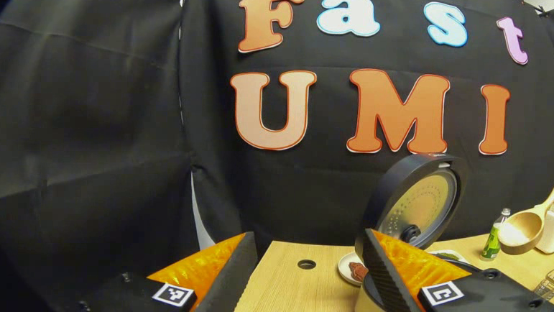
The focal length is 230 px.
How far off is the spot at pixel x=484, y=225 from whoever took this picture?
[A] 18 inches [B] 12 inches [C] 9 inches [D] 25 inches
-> [D] 25 inches
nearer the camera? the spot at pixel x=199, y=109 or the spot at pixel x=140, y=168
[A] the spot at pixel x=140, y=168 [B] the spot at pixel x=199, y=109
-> [A] the spot at pixel x=140, y=168
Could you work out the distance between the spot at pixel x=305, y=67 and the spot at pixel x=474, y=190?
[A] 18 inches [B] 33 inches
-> [B] 33 inches
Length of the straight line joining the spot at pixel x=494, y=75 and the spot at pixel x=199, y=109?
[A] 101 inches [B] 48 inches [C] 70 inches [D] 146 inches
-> [B] 48 inches
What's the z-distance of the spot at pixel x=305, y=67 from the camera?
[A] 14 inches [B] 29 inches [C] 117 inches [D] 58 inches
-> [B] 29 inches
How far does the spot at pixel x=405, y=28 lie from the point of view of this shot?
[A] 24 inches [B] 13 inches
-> [A] 24 inches
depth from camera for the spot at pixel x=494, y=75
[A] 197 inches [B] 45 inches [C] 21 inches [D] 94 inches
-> [C] 21 inches
